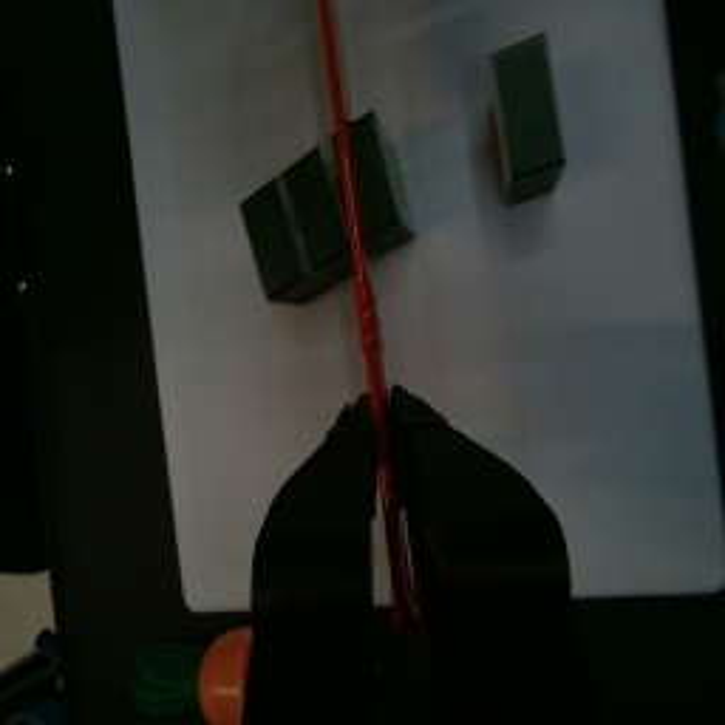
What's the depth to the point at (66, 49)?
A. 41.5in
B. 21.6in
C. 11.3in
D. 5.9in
C.
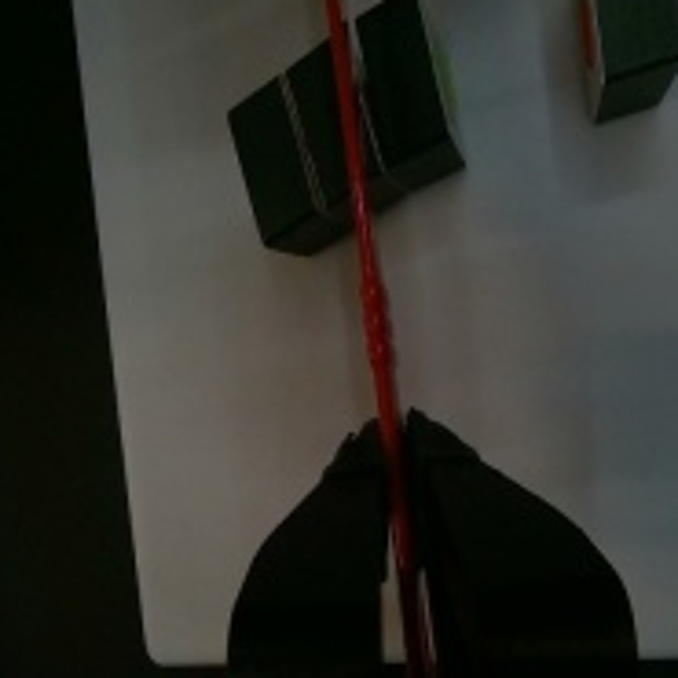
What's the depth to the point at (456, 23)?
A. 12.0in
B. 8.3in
B.
